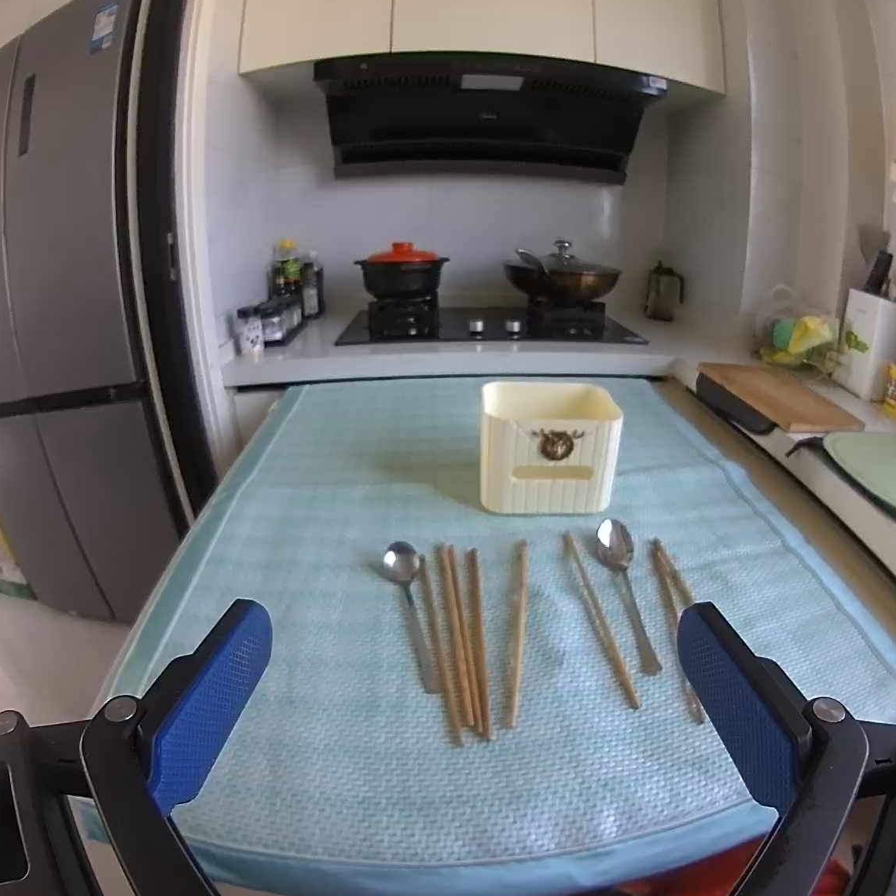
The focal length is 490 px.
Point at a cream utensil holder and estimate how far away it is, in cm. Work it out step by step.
Pixel: (547, 438)
Edge pixels: (482, 447), (618, 447)
Size in the image = 618 - 482 = 136 px
Physical size ≈ 15.5 cm
Depth = focal length · physical size / size in the image = 490 · 15.5 / 136 = 55.8 cm
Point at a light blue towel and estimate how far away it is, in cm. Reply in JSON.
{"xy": [338, 792], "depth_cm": 27.0}
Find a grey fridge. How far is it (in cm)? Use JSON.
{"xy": [67, 306], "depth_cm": 77.6}
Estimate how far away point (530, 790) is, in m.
0.274
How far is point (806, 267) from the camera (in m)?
0.965
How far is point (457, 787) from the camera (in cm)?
27.9
